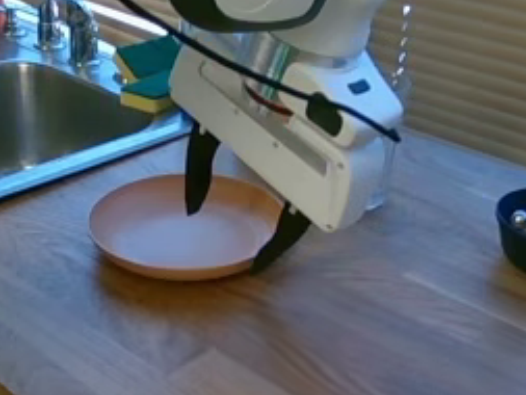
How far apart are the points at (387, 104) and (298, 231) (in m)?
0.134
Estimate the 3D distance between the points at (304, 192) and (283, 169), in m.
0.025
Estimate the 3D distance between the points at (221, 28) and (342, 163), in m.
0.135
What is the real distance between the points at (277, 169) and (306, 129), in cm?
5.5
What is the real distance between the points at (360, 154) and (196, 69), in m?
0.164
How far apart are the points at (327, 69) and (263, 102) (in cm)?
6.0
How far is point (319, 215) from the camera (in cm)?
61.4
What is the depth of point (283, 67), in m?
0.561
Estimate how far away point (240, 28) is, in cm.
49.7
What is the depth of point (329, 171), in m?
0.597
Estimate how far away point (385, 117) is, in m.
0.569
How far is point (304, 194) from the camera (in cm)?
61.8
